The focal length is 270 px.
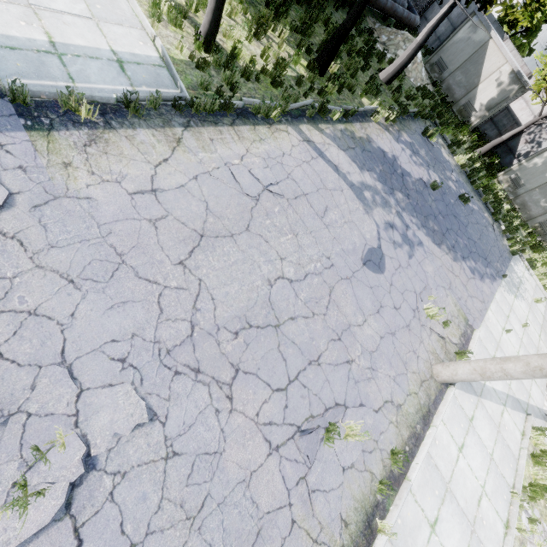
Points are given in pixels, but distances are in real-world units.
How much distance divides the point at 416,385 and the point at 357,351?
78.7 inches

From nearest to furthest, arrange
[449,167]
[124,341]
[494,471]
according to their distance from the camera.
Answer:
1. [124,341]
2. [494,471]
3. [449,167]

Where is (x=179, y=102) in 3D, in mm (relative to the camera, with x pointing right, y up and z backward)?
(-2010, 3629, -5820)

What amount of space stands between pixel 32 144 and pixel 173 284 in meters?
2.85

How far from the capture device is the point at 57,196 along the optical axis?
3953 millimetres

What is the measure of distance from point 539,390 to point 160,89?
50.3ft

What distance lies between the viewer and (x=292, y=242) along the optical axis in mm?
6125

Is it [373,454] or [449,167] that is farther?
[449,167]

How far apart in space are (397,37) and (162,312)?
19747 mm

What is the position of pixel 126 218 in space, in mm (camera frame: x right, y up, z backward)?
(-2338, 879, -4363)

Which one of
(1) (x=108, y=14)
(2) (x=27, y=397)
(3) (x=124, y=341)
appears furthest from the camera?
(1) (x=108, y=14)

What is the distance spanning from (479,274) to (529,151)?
15319 millimetres

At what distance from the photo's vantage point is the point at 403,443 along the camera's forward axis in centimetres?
574

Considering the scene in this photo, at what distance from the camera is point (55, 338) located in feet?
11.1

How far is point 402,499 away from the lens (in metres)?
5.04

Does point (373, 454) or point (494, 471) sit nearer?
point (373, 454)

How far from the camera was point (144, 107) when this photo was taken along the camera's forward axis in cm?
530

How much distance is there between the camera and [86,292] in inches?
146

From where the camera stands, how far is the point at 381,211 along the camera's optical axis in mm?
8695

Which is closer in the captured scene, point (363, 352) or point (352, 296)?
point (363, 352)

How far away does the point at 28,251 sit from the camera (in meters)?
3.54

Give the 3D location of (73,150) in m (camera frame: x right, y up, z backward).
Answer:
(-3.14, 1.93, -4.30)

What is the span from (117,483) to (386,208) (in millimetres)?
9173
